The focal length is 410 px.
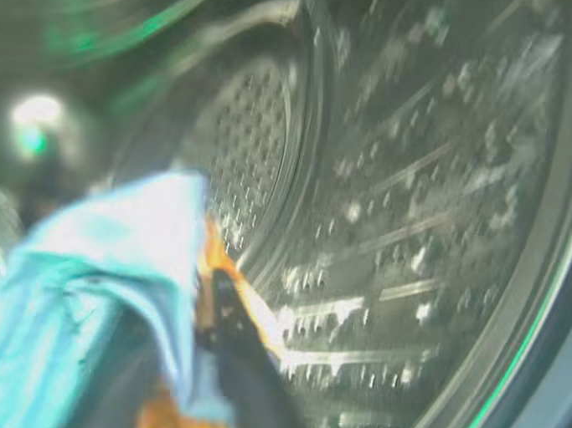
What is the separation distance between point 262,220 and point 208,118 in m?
0.11

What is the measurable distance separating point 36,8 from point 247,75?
16.3 cm

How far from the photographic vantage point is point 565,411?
14.7cm

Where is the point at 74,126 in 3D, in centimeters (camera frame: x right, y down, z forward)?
(-15.2, -6.5, 27.6)

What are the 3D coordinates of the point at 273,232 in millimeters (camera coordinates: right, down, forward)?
(-12, 18, 391)

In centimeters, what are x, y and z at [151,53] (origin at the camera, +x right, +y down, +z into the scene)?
(-9.6, -11.6, 28.5)

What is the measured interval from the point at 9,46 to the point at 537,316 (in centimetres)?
31.4

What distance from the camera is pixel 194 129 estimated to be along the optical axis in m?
0.34

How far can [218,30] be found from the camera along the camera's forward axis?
11.97 inches

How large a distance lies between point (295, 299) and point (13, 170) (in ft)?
0.80

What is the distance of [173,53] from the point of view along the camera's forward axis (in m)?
0.29

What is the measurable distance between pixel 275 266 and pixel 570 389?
256mm

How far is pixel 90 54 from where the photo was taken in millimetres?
263

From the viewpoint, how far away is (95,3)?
247 millimetres

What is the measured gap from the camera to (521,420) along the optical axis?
157 millimetres

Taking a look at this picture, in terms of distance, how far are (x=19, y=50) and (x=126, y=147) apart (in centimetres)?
9.8

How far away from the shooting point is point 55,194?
0.28 meters

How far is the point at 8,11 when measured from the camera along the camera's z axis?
0.23 meters
